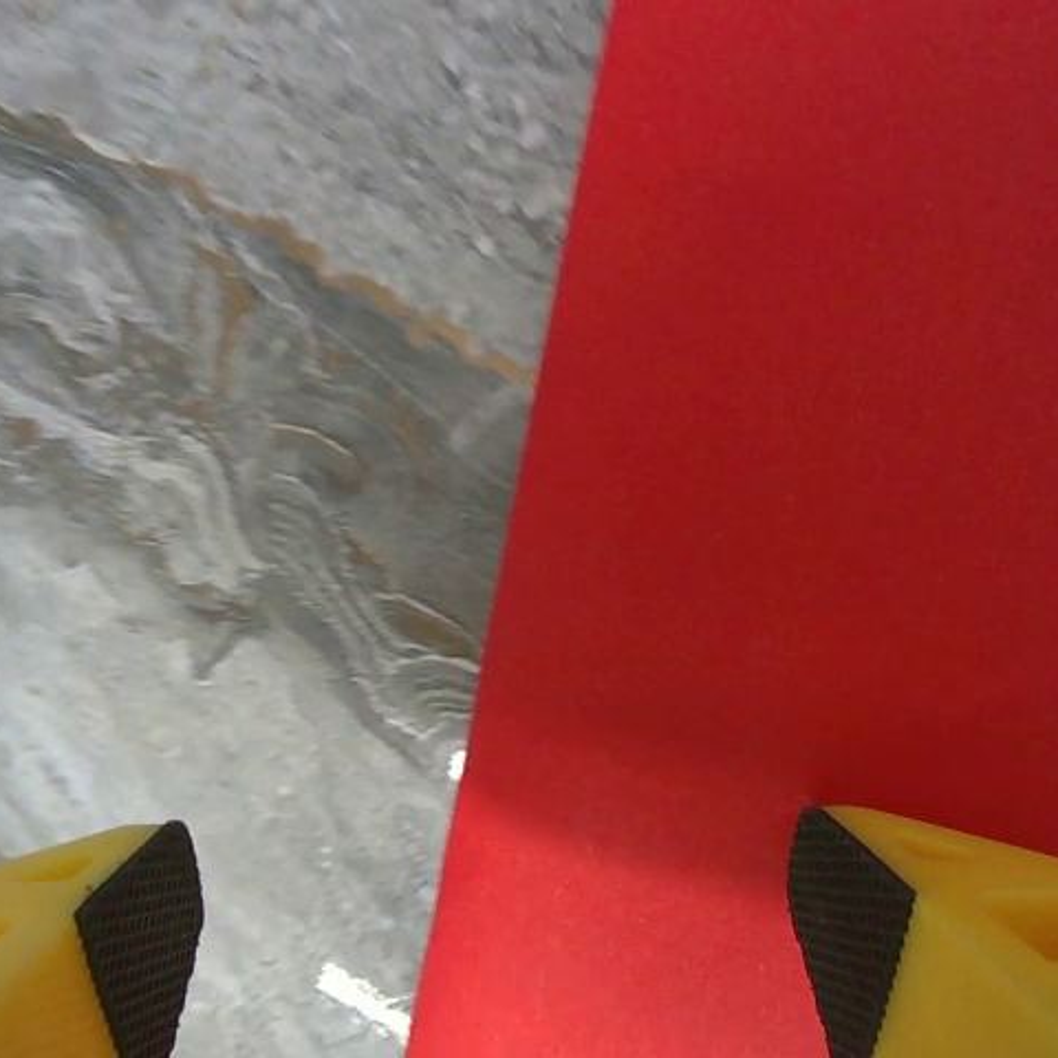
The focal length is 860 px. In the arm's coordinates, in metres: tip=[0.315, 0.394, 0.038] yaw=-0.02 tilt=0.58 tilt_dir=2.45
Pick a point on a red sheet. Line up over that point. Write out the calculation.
Red sheet: at (849, 523)
Where the gripper would land: (549, 801)
Gap right in the picture ≈ 0.034 m
Gap up in the picture ≈ 0.036 m
Picture right, in the arm's axes = (cos(yaw), sin(yaw)) = (cos(-0.02), sin(-0.02)) = (1.000, -0.020)
Picture up, in the arm's axes = (-sin(yaw), cos(yaw)) = (0.020, 1.000)
Move = gap right * picture right + gap up * picture up = 0.034 * (1.000, -0.020) + 0.036 * (0.020, 1.000) = (0.035, 0.035) m
New position = tip + move = (0.315, 0.394) + (0.035, 0.035) = (0.350, 0.429) m
Length of the move = sqrt(0.035^2 + 0.035^2) = 0.049 m
Already lined up (within 0.02 m)? 0.049 >= 0.02, so no
